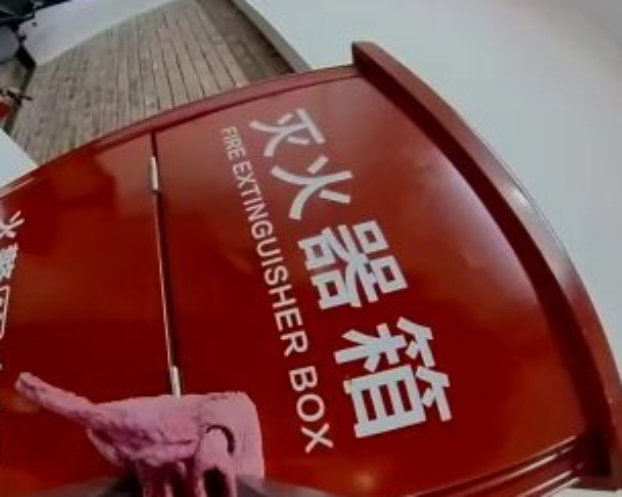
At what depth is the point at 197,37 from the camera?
1.414 m

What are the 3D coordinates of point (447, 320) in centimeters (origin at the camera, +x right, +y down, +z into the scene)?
(6.4, 3.0, 14.9)

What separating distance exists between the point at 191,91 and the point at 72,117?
60.4cm

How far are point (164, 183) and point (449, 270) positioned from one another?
0.597ft

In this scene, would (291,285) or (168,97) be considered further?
(168,97)

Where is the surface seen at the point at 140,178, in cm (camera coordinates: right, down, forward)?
(-12.0, -5.7, 20.7)

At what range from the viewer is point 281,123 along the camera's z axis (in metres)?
0.234

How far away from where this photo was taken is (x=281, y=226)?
0.585 feet

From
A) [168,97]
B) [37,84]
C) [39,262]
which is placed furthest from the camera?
[37,84]

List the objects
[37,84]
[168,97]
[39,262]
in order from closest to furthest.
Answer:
1. [39,262]
2. [168,97]
3. [37,84]

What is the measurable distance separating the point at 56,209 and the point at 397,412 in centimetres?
26.8

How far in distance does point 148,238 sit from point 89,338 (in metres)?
0.073

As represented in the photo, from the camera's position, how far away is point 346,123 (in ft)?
0.757

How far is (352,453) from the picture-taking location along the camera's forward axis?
11.5 centimetres

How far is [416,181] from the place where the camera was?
0.197m

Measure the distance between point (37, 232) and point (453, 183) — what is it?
29.2 centimetres

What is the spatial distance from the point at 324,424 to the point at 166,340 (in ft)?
0.284

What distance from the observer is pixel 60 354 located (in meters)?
0.128

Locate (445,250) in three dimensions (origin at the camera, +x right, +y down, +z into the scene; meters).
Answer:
(0.069, 0.000, 0.170)

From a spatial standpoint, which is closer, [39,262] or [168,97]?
[39,262]

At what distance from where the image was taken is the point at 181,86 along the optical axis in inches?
45.83

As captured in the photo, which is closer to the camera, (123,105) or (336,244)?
(336,244)

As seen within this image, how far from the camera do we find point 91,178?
212 millimetres
